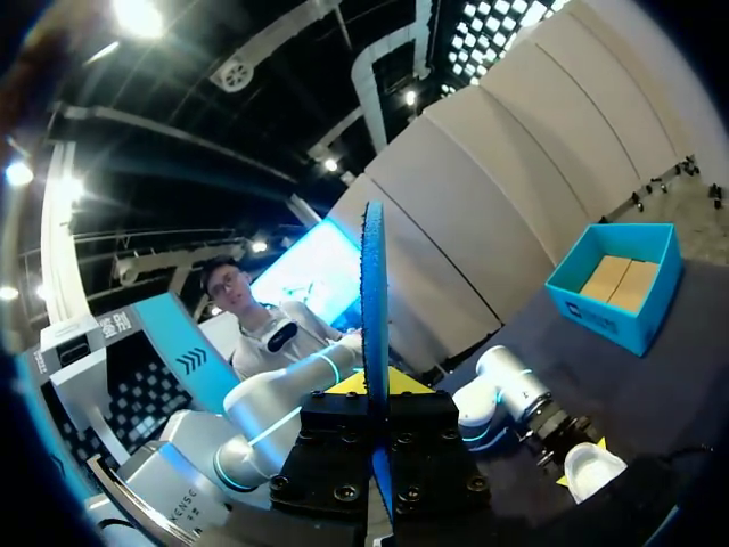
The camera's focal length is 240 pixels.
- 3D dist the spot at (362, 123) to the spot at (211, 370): 5.761 metres
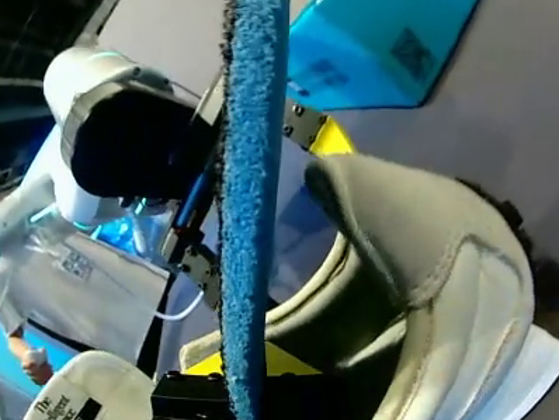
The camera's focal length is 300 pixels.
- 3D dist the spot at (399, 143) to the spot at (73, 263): 0.949 metres
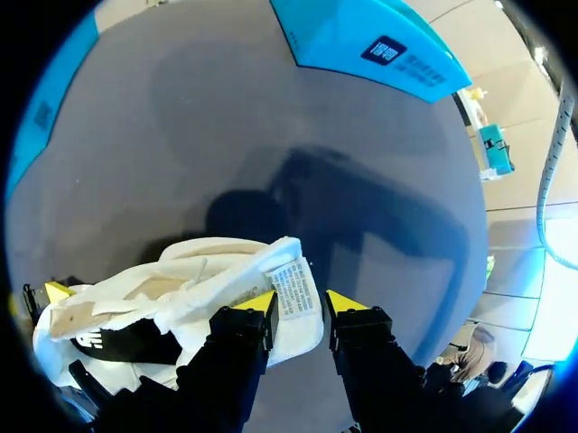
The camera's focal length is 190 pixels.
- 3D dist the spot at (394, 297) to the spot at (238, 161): 0.257 metres
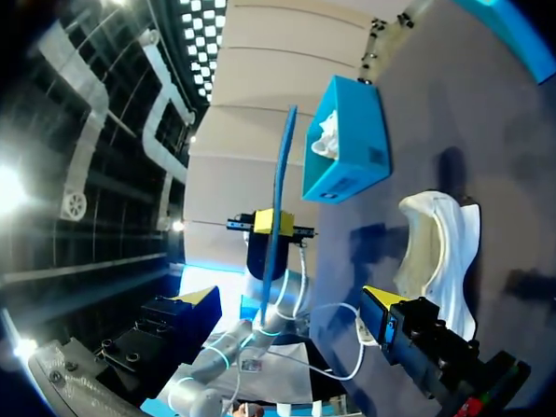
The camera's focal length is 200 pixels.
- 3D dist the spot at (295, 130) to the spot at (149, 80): 4.344 metres
